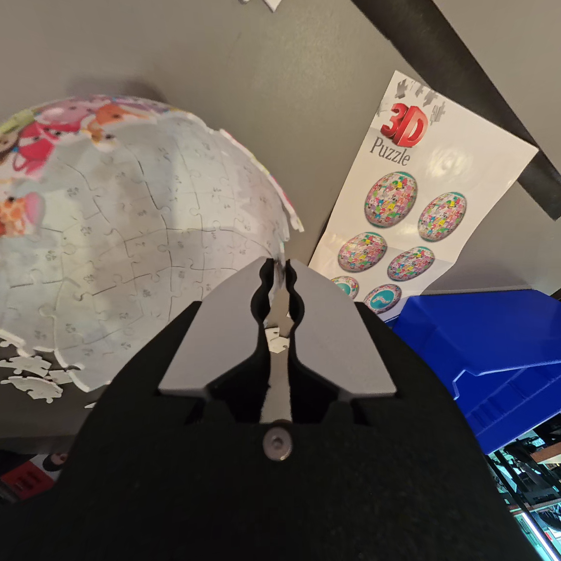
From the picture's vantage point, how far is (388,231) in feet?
0.691

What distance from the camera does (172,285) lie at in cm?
16.9

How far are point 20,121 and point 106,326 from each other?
10.3cm

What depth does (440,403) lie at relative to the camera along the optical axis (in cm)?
6.1

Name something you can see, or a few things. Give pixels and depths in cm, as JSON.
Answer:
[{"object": "printed instruction sheet", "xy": [425, 188], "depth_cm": 19.3}, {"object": "ball", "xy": [121, 242], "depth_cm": 14.8}, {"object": "blue plastic bin", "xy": [485, 349], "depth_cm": 20.5}]

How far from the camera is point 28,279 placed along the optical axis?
104 millimetres

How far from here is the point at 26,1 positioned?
0.344 feet

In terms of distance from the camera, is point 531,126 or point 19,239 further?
point 531,126

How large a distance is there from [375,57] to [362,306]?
0.150 metres

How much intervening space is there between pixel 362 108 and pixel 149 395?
189mm

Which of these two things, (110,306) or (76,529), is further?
(110,306)

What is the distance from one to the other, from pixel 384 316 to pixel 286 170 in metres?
0.210

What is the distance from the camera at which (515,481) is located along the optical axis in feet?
9.415

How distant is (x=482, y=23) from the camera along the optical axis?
0.137 metres

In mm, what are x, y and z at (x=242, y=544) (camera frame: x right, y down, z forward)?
(-6, 42, 37)

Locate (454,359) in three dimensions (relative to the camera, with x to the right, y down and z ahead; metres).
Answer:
(0.152, 0.069, 0.206)

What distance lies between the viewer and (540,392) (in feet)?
1.008

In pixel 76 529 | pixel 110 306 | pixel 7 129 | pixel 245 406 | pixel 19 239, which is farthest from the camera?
pixel 245 406
